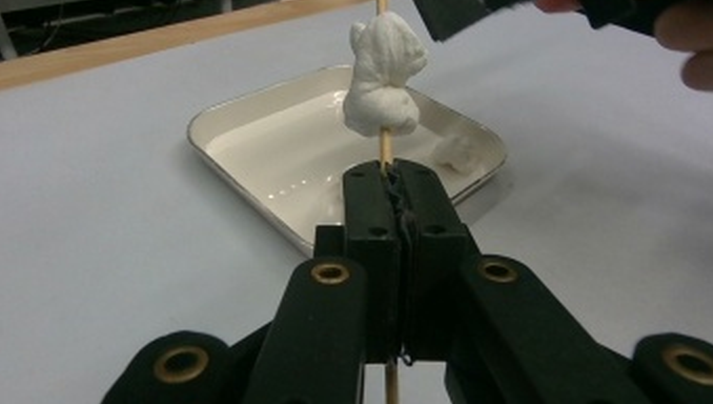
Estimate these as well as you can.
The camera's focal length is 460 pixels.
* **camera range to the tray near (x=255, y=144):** 28.6 centimeters.
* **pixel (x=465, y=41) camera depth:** 44.1 centimeters.
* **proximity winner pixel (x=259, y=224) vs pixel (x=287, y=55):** Pixel (x=259, y=224).
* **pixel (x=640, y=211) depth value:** 27.0 centimeters.
